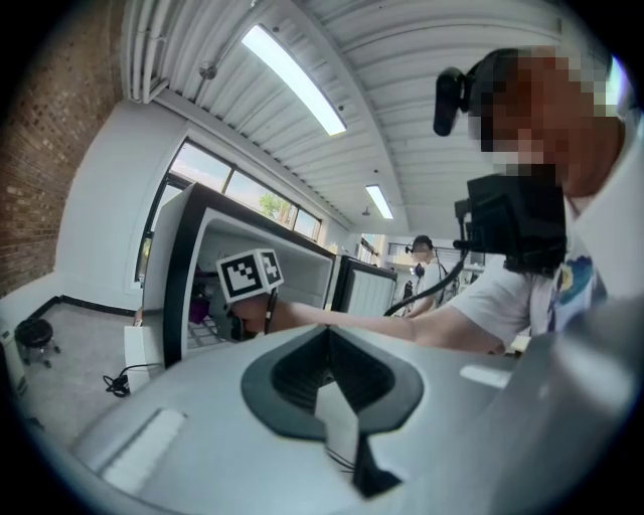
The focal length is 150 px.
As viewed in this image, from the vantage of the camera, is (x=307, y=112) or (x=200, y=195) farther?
(x=307, y=112)

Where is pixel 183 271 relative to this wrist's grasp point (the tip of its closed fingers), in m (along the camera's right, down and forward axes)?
(-0.150, -0.035, 0.010)

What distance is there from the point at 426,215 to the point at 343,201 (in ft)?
6.10

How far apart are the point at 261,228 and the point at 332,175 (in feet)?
8.55

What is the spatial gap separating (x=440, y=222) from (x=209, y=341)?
4.06 metres

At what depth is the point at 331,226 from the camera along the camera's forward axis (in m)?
3.92

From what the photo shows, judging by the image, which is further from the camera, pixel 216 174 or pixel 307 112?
pixel 216 174

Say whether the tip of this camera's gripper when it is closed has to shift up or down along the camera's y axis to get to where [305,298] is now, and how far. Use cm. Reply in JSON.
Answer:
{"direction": "down", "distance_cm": 8.3}

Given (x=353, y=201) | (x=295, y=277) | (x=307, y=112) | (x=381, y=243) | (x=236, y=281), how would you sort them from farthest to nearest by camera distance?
(x=381, y=243), (x=353, y=201), (x=307, y=112), (x=295, y=277), (x=236, y=281)

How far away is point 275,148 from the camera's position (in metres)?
1.97

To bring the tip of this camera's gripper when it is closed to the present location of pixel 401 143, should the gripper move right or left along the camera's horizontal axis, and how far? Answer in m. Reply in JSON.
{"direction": "right", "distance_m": 0.906}

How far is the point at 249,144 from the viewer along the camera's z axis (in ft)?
6.07

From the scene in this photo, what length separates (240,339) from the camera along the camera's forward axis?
22.1 cm

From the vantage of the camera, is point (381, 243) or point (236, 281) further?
point (381, 243)

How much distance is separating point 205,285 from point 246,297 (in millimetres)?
85

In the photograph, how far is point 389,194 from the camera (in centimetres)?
257.6

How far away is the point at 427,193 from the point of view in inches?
86.34

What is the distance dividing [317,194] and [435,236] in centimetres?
319.9

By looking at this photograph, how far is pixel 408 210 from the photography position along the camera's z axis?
114.53 inches

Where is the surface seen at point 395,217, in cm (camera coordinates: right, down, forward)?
(163.4, -80.0, 321.1)

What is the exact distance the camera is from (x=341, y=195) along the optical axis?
3.07m

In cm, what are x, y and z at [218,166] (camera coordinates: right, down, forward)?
(-161.8, -133.4, 187.2)

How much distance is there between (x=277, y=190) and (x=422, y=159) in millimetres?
2518

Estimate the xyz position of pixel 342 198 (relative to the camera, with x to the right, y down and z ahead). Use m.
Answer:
(0.405, -1.187, 3.184)

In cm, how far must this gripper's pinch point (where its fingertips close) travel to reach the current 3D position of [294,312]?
15.4

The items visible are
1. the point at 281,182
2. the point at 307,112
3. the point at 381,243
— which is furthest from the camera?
the point at 381,243

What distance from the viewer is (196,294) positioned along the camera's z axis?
0.21 m
